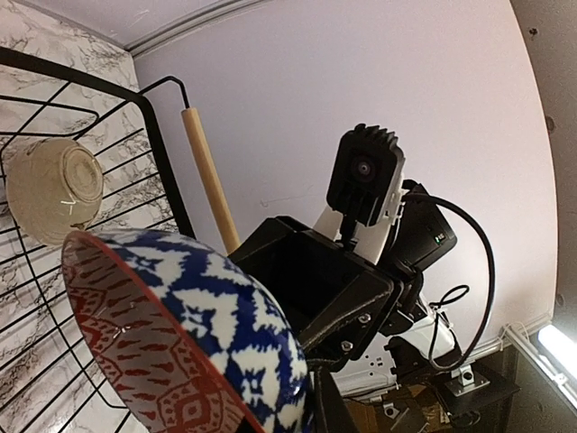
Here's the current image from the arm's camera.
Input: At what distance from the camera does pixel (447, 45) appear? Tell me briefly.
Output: Pixel (447, 45) is at a depth of 555 millimeters.
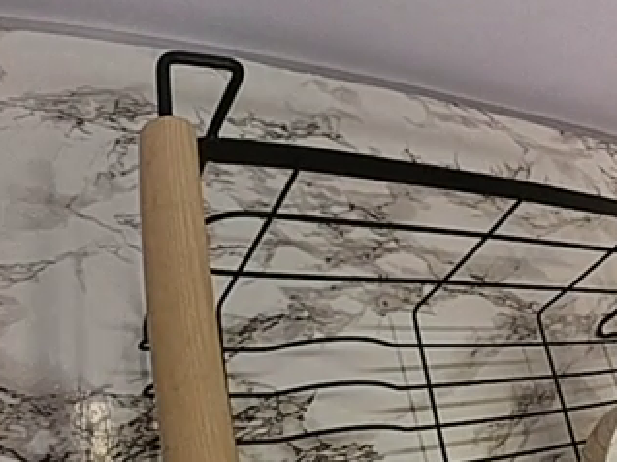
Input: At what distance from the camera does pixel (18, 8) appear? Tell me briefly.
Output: Pixel (18, 8) is at a depth of 454 millimeters.
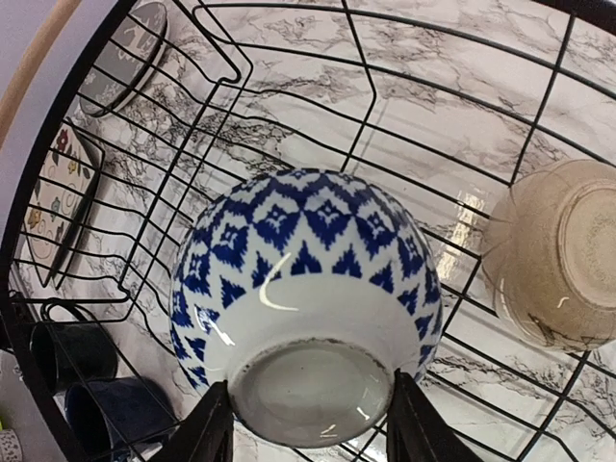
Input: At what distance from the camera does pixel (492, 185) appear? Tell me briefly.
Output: Pixel (492, 185) is at a depth of 211 millimeters.
